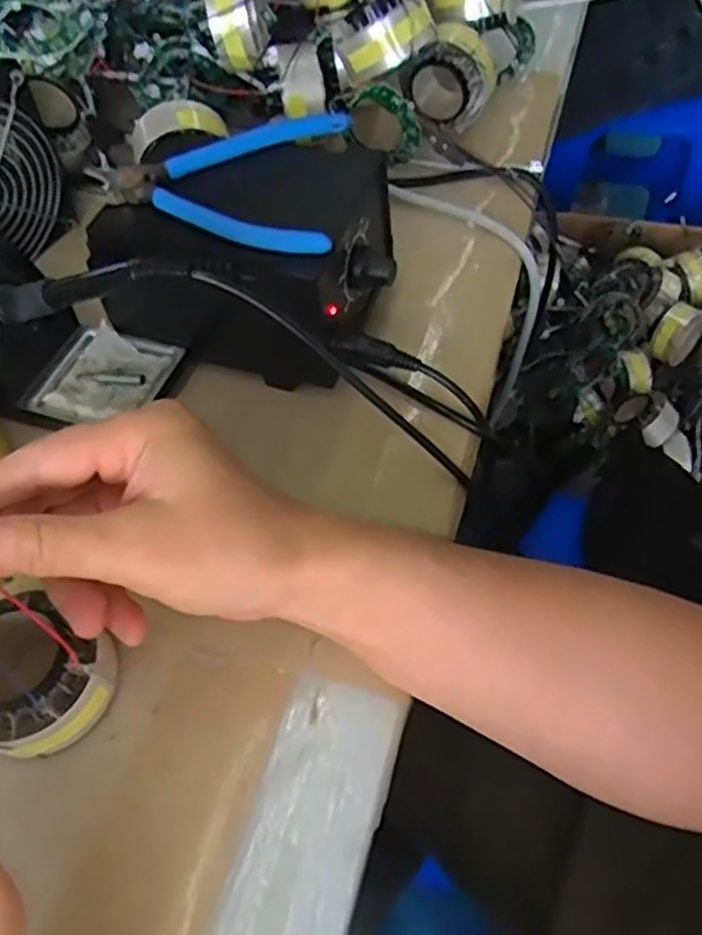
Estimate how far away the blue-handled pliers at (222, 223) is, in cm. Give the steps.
Edge pixels: (89, 173), (351, 122)
Physical size across the view ≈ 14.4 cm
Apparent size = √((351 − 89)² + (173 − 122)²) = 267 px
Focal length ≈ 750 px
Depth = focal length × physical size ÷ apparent size = 750 × 14.4 ÷ 267 = 40.4 cm
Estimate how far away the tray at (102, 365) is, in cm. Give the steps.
Edge pixels: (20, 407), (184, 352)
Physical size across the view ≈ 9.9 cm
Apparent size = √((184 − 20)² + (407 − 352)²) = 173 px
Depth = focal length × physical size ÷ apparent size = 750 × 9.9 ÷ 173 = 42.9 cm
